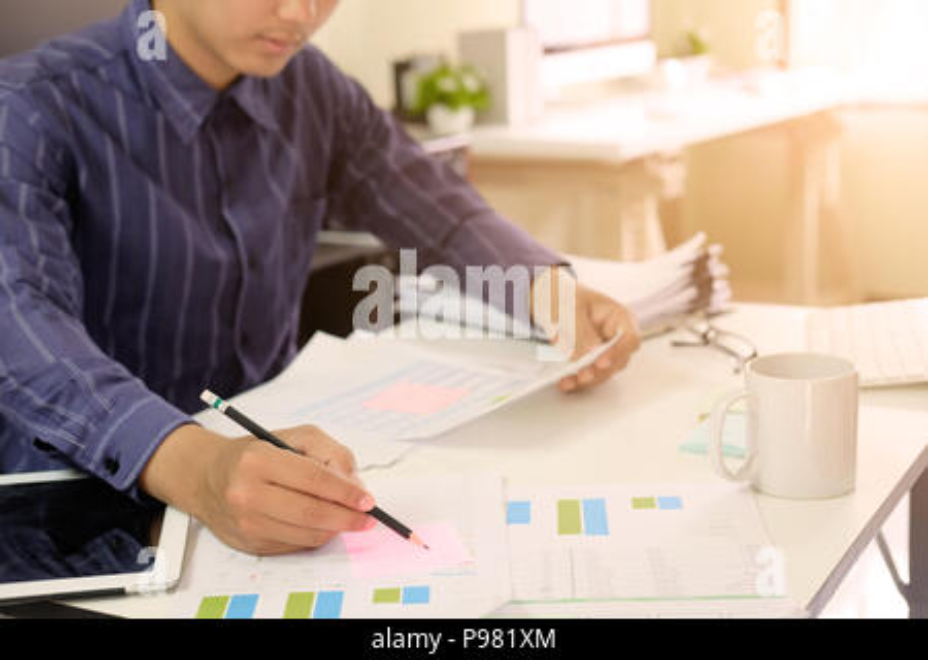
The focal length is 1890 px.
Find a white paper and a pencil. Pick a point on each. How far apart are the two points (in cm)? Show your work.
White paper: pixel (337, 566), depth: about 112.3 cm
Pencil: pixel (287, 448), depth: about 116.4 cm
Difference across the image: about 7.5 cm
Depth difference = 116.4 - 112.3 = 4.1 cm
Distance = sqrt(difference across the image^2 + depth difference^2) = sqrt(7.5^2 + 4.1^2) = 8.5 cm
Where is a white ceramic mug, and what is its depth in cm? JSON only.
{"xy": [794, 425], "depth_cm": 118.8}
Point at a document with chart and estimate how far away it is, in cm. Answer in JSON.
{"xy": [396, 388], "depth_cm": 142.3}
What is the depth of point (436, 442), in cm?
132.4
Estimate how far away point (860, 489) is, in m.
1.21
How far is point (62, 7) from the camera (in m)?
1.86
